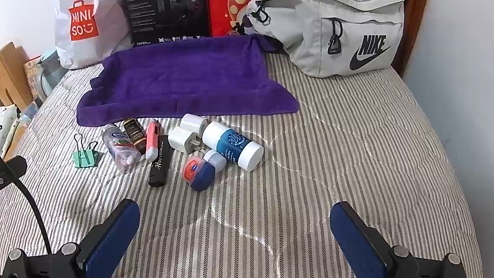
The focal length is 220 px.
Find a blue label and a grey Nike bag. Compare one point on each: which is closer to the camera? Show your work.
Blue label: pixel (231, 143), depth ≈ 27.0 cm
Grey Nike bag: pixel (332, 28), depth ≈ 33.1 cm
Depths: 27.0 < 33.1
Closer to the camera: blue label
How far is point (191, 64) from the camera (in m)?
0.44
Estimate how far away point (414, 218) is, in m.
0.21
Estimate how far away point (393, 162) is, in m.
0.28
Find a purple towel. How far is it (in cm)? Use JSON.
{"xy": [205, 76], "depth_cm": 41.3}
